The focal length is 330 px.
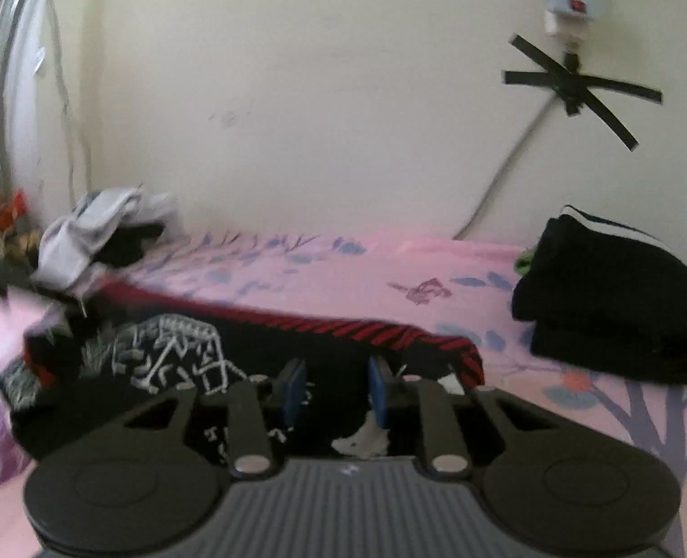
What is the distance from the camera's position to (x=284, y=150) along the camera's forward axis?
0.470 metres

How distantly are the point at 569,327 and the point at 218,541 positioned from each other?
0.812 feet

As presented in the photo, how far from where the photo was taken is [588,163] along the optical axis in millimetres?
342

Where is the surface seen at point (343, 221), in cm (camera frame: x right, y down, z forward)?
(0.0, -8.1, 47.7)

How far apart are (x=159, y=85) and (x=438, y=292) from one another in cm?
62.4

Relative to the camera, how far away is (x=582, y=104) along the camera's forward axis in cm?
28.9

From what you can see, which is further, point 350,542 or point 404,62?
point 404,62

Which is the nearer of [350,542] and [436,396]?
[350,542]

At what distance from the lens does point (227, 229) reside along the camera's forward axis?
55.7cm

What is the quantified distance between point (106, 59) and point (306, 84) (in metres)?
0.579

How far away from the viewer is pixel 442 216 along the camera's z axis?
1.415 feet

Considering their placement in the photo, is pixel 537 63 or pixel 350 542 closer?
pixel 350 542

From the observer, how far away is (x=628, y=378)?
0.167 metres

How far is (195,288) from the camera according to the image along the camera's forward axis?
1.225 ft

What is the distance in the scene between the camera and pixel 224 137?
496 mm

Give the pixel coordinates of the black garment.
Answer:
(270,346)

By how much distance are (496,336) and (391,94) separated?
33.3 centimetres

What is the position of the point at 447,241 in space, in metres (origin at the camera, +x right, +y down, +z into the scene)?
(0.139, -0.050, 0.437)
